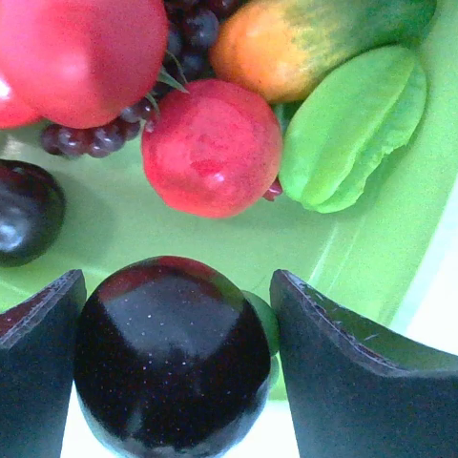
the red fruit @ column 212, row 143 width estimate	2.8in
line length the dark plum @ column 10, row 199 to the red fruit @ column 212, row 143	4.5in
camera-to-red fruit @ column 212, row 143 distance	7.7in
